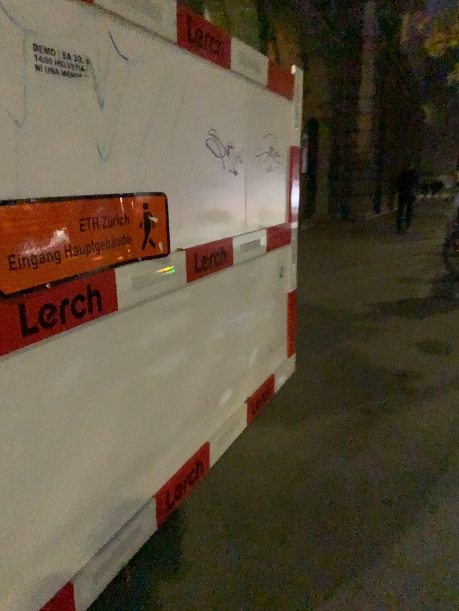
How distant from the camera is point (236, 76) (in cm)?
254

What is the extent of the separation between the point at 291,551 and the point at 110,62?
1.90 metres

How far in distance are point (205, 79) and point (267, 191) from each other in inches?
39.1

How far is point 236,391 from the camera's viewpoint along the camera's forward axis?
2.89 metres

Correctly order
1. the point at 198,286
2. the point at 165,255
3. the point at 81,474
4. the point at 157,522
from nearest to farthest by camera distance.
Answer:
1. the point at 81,474
2. the point at 165,255
3. the point at 157,522
4. the point at 198,286

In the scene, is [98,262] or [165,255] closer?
[98,262]

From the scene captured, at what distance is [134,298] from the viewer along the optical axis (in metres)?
1.90

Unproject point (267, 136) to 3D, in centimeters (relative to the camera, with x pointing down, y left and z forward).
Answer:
(-99, -24, 306)

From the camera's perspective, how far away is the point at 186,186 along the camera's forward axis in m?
2.18

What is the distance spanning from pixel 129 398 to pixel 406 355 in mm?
2909

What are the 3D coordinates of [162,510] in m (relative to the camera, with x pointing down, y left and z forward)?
(0.90, 0.28, 2.15)

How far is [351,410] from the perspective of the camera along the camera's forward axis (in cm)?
320

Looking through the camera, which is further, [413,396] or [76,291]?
[413,396]

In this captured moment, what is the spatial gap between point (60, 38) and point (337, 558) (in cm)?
202

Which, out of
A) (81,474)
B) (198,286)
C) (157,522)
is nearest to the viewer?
(81,474)

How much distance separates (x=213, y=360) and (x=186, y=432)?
40 centimetres

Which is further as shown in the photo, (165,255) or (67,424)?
(165,255)

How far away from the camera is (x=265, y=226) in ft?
10.3

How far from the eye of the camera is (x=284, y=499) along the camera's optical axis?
232cm

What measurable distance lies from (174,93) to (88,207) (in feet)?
2.36

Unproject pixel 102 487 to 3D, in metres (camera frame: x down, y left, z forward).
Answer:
(0.67, 0.44, 1.78)

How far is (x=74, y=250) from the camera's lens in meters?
1.53

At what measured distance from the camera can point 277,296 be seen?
346 centimetres
